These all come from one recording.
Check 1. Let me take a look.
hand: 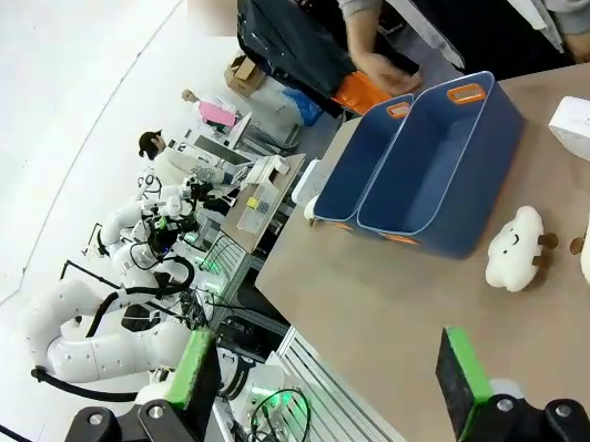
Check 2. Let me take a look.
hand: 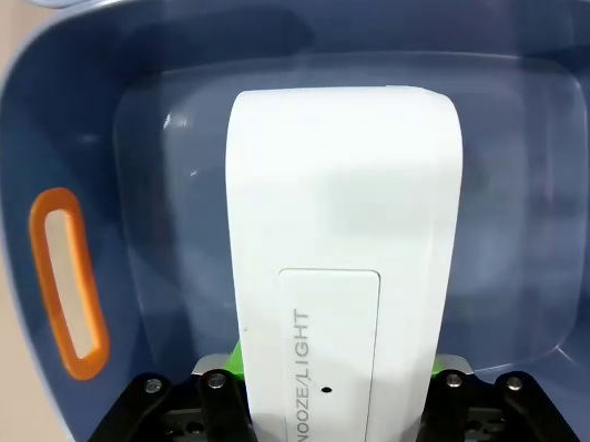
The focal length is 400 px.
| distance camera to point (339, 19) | 145 mm |
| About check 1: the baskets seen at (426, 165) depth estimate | 690 mm |
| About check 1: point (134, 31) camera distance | 4496 mm |
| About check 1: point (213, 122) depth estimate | 4678 mm |
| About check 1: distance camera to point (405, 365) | 520 mm |
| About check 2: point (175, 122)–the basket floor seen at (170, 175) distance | 28 mm |
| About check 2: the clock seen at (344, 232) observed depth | 87 mm |
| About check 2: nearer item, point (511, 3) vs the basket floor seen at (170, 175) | Point (511, 3) |
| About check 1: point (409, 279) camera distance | 609 mm |
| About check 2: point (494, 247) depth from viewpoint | 204 mm |
